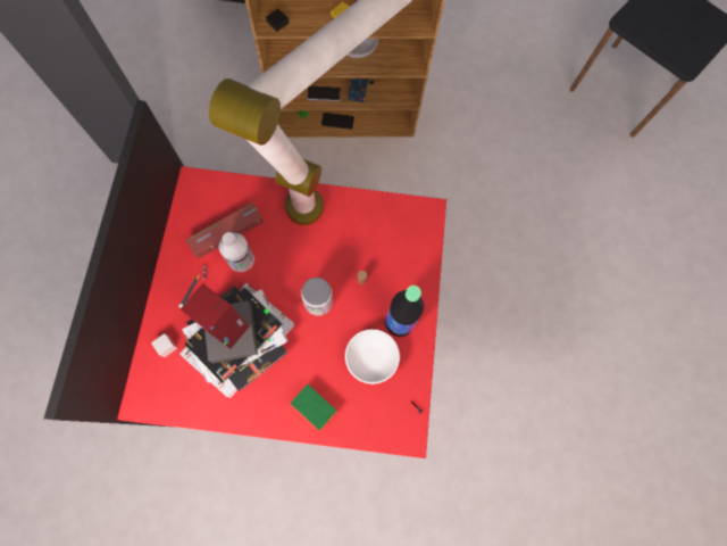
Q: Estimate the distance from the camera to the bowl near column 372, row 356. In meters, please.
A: 1.34 m
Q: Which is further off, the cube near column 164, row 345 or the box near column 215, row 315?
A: the cube
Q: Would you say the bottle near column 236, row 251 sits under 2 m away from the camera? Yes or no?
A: yes
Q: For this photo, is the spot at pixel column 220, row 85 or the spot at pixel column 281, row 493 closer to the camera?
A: the spot at pixel column 220, row 85
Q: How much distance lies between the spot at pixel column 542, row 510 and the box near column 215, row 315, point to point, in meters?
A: 1.72 m
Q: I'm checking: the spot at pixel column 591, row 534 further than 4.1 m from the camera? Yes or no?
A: no
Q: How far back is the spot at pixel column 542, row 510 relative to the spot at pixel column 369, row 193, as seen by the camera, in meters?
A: 0.63 m
